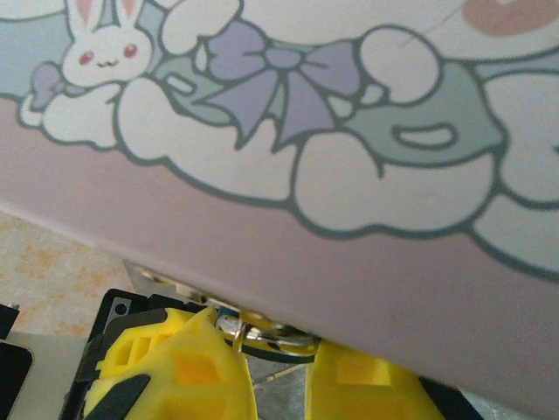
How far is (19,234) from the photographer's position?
543 millimetres

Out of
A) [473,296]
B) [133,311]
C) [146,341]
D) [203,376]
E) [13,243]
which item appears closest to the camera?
[473,296]

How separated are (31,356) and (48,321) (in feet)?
1.75

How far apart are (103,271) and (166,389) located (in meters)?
0.66

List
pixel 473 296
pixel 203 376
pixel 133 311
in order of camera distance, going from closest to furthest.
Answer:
pixel 473 296 < pixel 203 376 < pixel 133 311

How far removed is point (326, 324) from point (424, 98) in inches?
1.36

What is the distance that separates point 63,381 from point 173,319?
0.07 meters

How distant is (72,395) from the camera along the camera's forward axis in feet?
0.47

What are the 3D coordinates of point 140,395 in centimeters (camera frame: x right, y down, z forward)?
(-2.4, 3.2, 5.8)

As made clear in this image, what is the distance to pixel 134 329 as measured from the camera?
0.464 feet

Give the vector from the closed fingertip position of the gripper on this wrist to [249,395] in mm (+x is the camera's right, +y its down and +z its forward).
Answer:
(-6, -3, -35)

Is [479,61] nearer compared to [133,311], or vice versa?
[479,61]

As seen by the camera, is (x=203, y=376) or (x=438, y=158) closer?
(x=438, y=158)

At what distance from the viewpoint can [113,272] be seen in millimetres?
646

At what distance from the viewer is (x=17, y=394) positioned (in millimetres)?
136

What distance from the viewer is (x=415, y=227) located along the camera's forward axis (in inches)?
1.84

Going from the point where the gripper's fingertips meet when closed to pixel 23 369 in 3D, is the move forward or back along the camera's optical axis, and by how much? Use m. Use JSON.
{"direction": "forward", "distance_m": 0.045}

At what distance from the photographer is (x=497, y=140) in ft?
0.15

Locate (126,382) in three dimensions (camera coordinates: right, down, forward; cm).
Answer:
(-2.8, 3.2, 6.1)

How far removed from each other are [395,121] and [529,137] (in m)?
0.02

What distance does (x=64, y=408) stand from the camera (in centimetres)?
14.1

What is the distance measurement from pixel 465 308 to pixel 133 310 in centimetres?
18.2

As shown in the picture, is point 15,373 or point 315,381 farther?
point 15,373

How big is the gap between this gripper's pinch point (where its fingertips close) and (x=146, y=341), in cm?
7.0

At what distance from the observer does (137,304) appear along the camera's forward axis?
7.38 inches

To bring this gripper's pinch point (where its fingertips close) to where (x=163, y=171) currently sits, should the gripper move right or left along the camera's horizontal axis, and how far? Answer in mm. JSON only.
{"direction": "left", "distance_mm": 18}

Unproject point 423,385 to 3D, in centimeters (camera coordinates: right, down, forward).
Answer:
(2.5, 3.2, 6.0)
